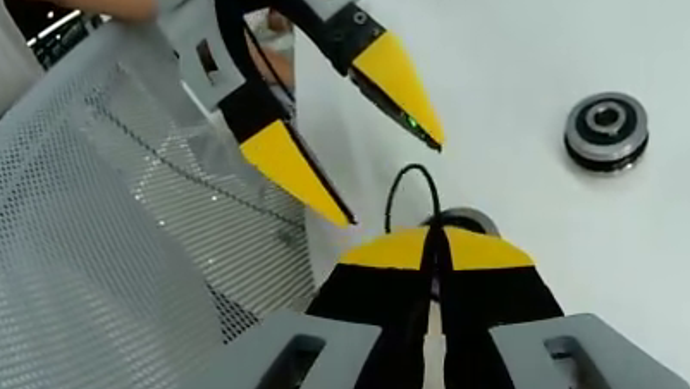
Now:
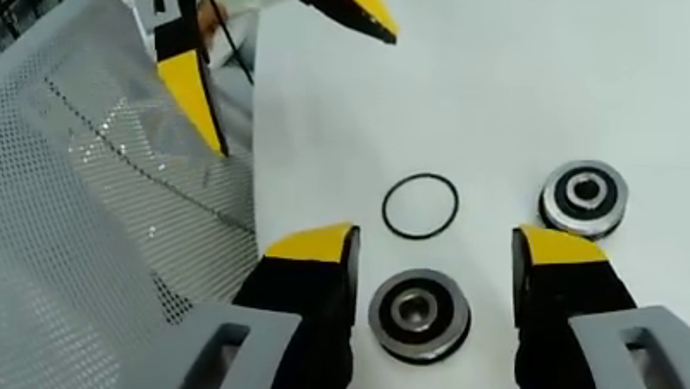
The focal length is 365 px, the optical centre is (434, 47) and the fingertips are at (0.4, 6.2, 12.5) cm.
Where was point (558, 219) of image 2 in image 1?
[582, 147]
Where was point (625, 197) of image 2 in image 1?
[645, 120]
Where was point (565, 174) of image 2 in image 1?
[584, 107]
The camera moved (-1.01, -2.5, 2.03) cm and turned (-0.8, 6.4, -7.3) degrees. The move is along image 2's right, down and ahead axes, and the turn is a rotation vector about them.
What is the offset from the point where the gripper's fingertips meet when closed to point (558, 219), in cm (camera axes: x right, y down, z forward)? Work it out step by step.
Same point in image 1: (582, 147)
Lens distortion: too large to triangulate
Depth by eye ≈ 14.4 cm
Right of the camera ≈ 5.5 cm
Down from the camera ≈ 7.7 cm
From the fingertips = (right, down, depth) - fingertips = (5.5, 7.7, 14.4) - (0.4, 6.2, 12.5) = (5.1, 1.5, 1.9) cm
If I closed now, would that point be between the fingertips? no
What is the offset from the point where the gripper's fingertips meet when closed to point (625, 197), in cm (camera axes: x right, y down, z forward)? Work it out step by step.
Same point in image 1: (645, 120)
Lens distortion: too large to triangulate
Depth by eye ≈ 14.3 cm
Right of the camera ≈ 8.9 cm
Down from the camera ≈ 6.9 cm
From the fingertips = (right, down, depth) - fingertips = (8.9, 6.9, 14.3) - (0.4, 6.2, 12.5) = (8.5, 0.7, 1.8) cm
If I closed now, would that point be between the fingertips? no
